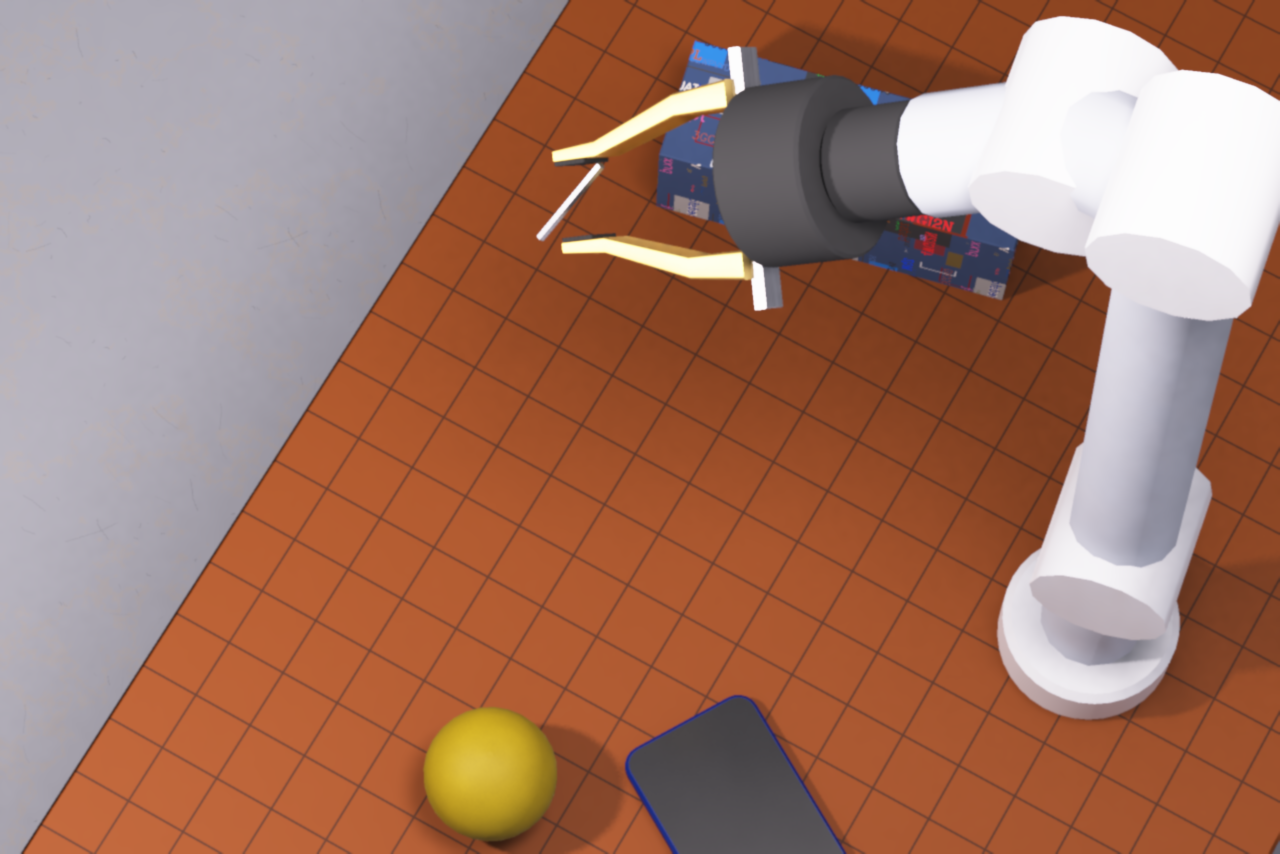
Query: When you look at this photo, can you tell me which of the two, the surface at (x=1154, y=56) or the ball at pixel (x=490, y=774), is positioned farther away from the camera that took it?
Result: the ball at pixel (x=490, y=774)
Query: Distance from camera: which is greater, the surface at (x=1137, y=255) or the surface at (x=111, y=172)?
Result: the surface at (x=111, y=172)
Query: Estimate how far from the lens the surface at (x=724, y=551) is.
Result: 2.23 m
Query: Measure how far the surface at (x=1272, y=817) and the surface at (x=468, y=721) are from each other.
Result: 0.41 m
